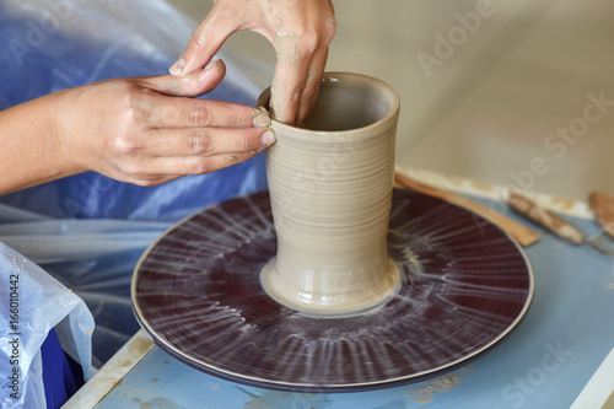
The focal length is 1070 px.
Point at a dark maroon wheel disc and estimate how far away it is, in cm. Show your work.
Location: (350, 349)
Opposite edges: (133, 301), (531, 294)
Apparent size = √((531 − 133)² + (301 − 294)²) = 398 px
Real size ≈ 29.5 cm
Depth = focal length × real size / apparent size = 1070 × 29.5 / 398 = 79.3 cm
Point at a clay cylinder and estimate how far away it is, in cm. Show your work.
Location: (334, 200)
Opposite edges: (322, 313), (346, 73)
Apparent size = √((346 − 322)² + (313 − 73)²) = 241 px
Real size ≈ 17.7 cm
Depth = focal length × real size / apparent size = 1070 × 17.7 / 241 = 78.6 cm
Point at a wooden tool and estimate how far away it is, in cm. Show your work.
Location: (474, 206)
Opposite edges: (394, 173), (538, 238)
Apparent size = √((538 − 394)² + (238 − 173)²) = 158 px
Real size ≈ 14.0 cm
Depth = focal length × real size / apparent size = 1070 × 14.0 / 158 = 94.8 cm
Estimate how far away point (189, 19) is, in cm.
101.0
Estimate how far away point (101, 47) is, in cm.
97.9
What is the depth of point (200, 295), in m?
0.812
